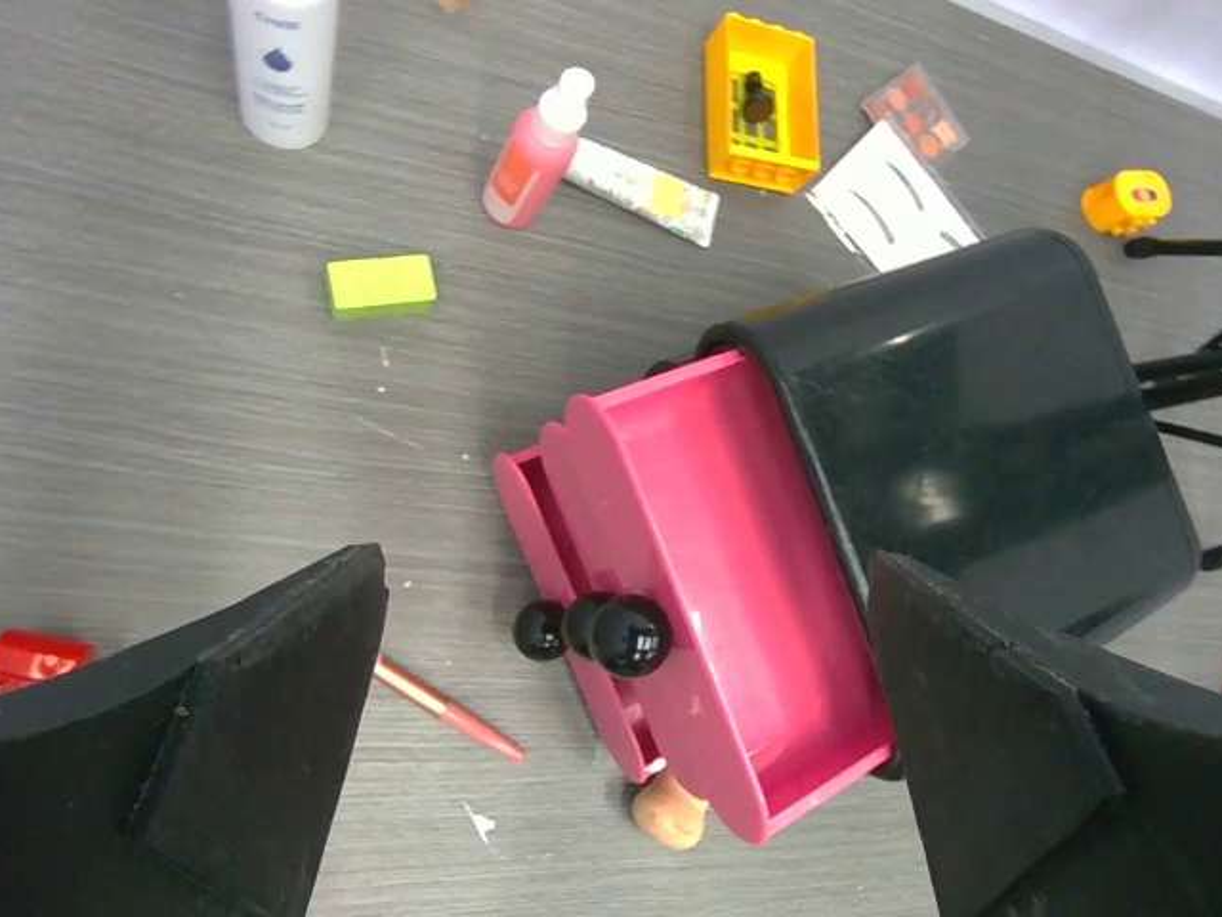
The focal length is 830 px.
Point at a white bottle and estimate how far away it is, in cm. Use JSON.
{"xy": [281, 106], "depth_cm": 39.1}
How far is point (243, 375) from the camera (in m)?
0.41
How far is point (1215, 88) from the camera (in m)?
0.77
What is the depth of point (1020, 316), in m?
0.35
